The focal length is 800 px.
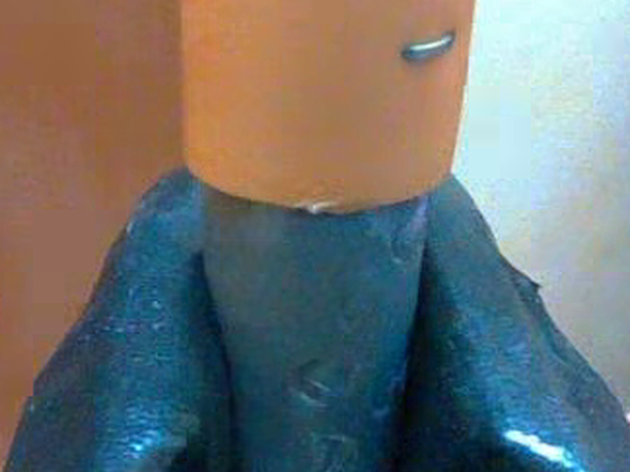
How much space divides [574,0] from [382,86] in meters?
0.527

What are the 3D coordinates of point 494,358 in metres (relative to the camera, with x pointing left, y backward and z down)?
(-0.014, -0.067, 0.010)

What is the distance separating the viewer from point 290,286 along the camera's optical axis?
0.064 metres

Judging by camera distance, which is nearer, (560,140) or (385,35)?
(385,35)

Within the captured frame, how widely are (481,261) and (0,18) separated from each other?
23.6 cm

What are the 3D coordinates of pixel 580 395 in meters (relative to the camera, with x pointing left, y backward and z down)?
(-0.021, -0.066, 0.012)

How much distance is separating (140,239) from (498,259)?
0.033m

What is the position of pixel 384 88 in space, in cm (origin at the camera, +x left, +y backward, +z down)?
(-0.5, -5.9, -1.1)

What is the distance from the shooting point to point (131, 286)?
0.069m

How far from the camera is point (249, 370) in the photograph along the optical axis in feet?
0.231

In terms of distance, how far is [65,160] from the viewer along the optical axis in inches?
11.88

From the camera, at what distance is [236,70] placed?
0.192 ft

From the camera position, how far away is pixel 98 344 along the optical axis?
6.5 cm

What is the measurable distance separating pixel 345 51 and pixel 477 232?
2.7 cm

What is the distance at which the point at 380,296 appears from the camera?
0.067 metres

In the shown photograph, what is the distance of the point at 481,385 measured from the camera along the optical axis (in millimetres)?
66

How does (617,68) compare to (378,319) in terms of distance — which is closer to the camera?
(378,319)

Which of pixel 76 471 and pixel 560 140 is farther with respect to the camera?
pixel 560 140

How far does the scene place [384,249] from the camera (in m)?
0.065

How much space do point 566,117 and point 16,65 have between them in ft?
1.422
